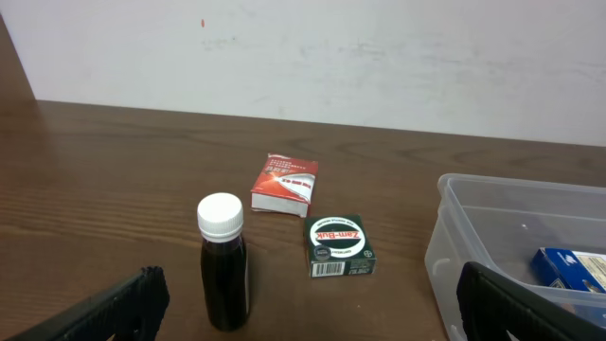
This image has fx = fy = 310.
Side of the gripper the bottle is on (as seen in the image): left
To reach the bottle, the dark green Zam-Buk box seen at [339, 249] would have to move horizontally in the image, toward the left.
